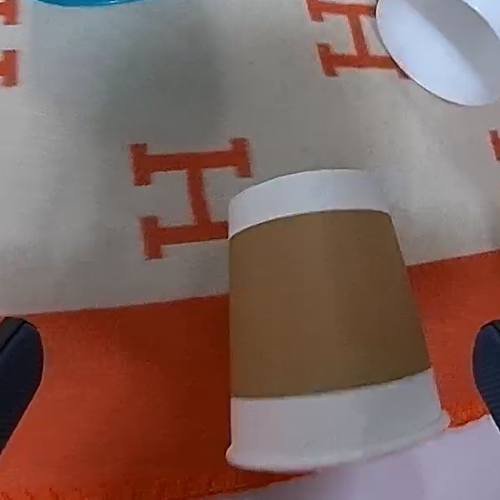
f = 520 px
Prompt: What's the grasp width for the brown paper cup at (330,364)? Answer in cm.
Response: Something like 5.5 centimeters.

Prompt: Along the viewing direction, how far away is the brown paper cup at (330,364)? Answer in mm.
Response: Roughly 129 millimeters from the viewpoint.

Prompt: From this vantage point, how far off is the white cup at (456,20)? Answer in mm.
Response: It's roughly 196 millimeters from the lens.

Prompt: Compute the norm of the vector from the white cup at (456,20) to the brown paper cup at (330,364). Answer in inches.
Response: 5.8 inches or so.

